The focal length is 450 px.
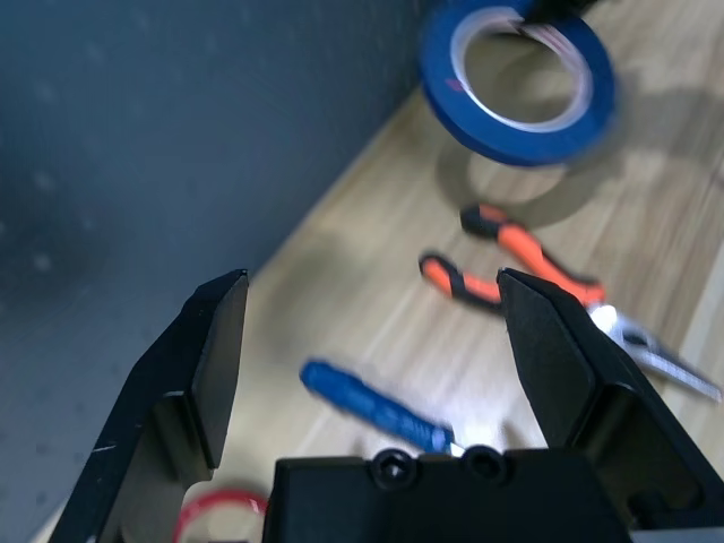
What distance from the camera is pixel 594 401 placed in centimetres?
8.2

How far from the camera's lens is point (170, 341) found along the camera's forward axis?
88mm

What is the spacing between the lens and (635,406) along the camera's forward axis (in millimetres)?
77

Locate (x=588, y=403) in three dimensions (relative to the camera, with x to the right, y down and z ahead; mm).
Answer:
(42, 24, 83)

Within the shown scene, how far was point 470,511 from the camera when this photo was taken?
0.06m

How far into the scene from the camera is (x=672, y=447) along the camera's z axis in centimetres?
6.9

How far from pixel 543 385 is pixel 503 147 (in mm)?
154

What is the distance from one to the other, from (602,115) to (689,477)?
21.5cm

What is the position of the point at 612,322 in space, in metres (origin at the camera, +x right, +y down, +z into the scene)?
(0.136, 0.027, 0.241)

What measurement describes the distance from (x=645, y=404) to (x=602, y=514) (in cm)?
2.7

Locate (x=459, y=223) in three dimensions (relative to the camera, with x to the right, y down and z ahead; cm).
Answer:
(6.6, -3.4, 30.2)

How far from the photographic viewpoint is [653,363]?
0.23m

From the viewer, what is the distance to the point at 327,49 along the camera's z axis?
0.865 ft

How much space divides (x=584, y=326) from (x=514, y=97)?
12.58 inches

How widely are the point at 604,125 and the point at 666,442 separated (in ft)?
0.68

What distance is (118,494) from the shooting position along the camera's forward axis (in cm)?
6.1

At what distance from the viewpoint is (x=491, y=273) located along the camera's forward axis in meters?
0.27
